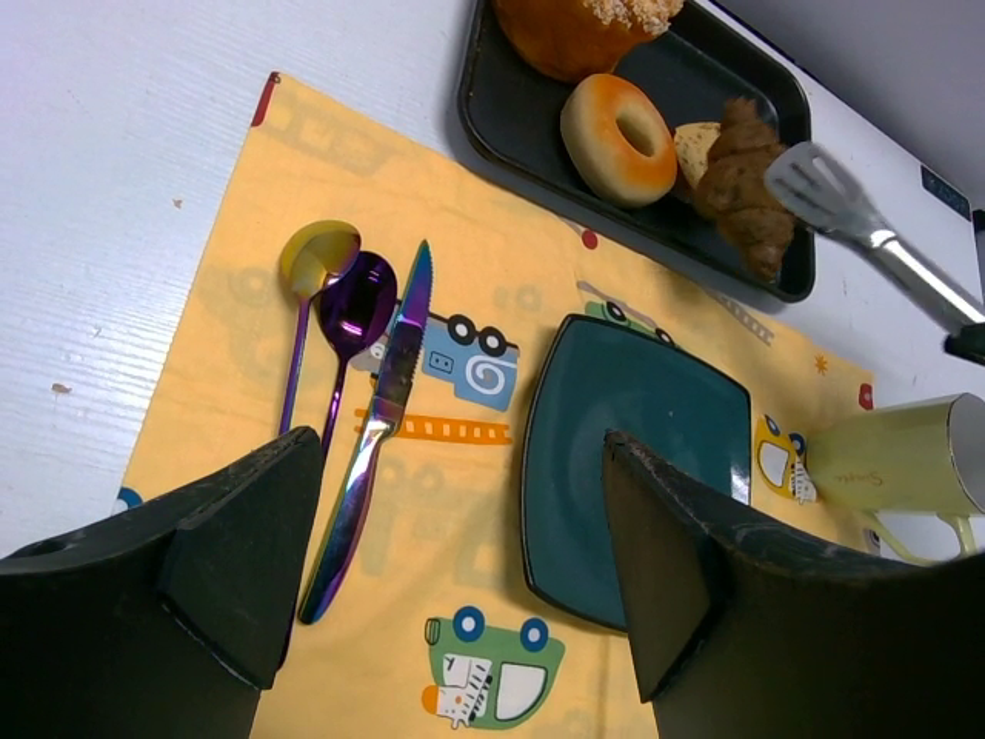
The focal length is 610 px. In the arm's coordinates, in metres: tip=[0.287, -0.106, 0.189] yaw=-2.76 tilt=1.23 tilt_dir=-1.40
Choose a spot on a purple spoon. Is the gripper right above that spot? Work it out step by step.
Purple spoon: at (357, 304)
Spot straight below the gripper: (289, 497)
Offset right in the picture ≈ 0.021 m
Offset up in the picture ≈ 0.098 m
Picture right, in the arm's axes = (cos(yaw), sin(yaw)) = (cos(-2.76), sin(-2.76)) = (-0.928, -0.372)
Picture up, in the arm's axes = (-sin(yaw), cos(yaw)) = (0.372, -0.928)
Move = offset right × picture right + offset up × picture up = 0.021 × (-0.928, -0.372) + 0.098 × (0.372, -0.928) = (0.017, -0.099) m
Target = tip + move = (0.287, -0.106) + (0.017, -0.099) = (0.304, -0.205) m
Length of the move = √(0.017² + (-0.099)²) = 0.100 m
Lined up (within 0.02 m)? 0.100 ≥ 0.02, so no
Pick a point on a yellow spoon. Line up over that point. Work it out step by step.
Yellow spoon: at (319, 253)
Spot straight below the gripper: (289, 497)
Offset right in the picture ≈ 0.000 m
Offset up in the picture ≈ 0.124 m
Picture right, in the arm's axes = (cos(yaw), sin(yaw)) = (cos(-2.76), sin(-2.76)) = (-0.928, -0.372)
Picture up, in the arm's axes = (-sin(yaw), cos(yaw)) = (0.372, -0.928)
Move = offset right × picture right + offset up × picture up = 0.000 × (-0.928, -0.372) + 0.124 × (0.372, -0.928) = (0.046, -0.115) m
Target = tip + move = (0.287, -0.106) + (0.046, -0.115) = (0.333, -0.221) m
Length of the move = √(0.046² + (-0.115)²) = 0.124 m
Already lined up (within 0.02 m)? 0.124 ≥ 0.02, so no
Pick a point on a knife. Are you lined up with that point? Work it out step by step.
Knife: at (394, 381)
Spot straight below the gripper: (289, 497)
Offset right in the picture ≈ 0.050 m
Offset up in the picture ≈ 0.065 m
Picture right, in the arm's axes = (cos(yaw), sin(yaw)) = (cos(-2.76), sin(-2.76)) = (-0.928, -0.372)
Picture up, in the arm's axes = (-sin(yaw), cos(yaw)) = (0.372, -0.928)
Move = offset right × picture right + offset up × picture up = 0.050 × (-0.928, -0.372) + 0.065 × (0.372, -0.928) = (-0.022, -0.079) m
Target = tip + move = (0.287, -0.106) + (-0.022, -0.079) = (0.265, -0.185) m
Length of the move = √((-0.022)² + (-0.079)²) = 0.082 m
Lined up (within 0.02 m)? 0.082 ≥ 0.02, so no
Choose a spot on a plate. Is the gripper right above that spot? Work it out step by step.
Plate: at (610, 376)
Spot straight below the gripper: (289, 497)
Offset right in the picture ≈ 0.186 m
Offset up in the picture ≈ 0.083 m
Picture right, in the arm's axes = (cos(yaw), sin(yaw)) = (cos(-2.76), sin(-2.76)) = (-0.928, -0.372)
Picture up, in the arm's axes = (-sin(yaw), cos(yaw)) = (0.372, -0.928)
Move = offset right × picture right + offset up × picture up = 0.186 × (-0.928, -0.372) + 0.083 × (0.372, -0.928) = (-0.142, -0.146) m
Target = tip + move = (0.287, -0.106) + (-0.142, -0.146) = (0.145, -0.252) m
Length of the move = √((-0.142)² + (-0.146)²) = 0.204 m
Lined up (within 0.02 m)? 0.204 ≥ 0.02, so no
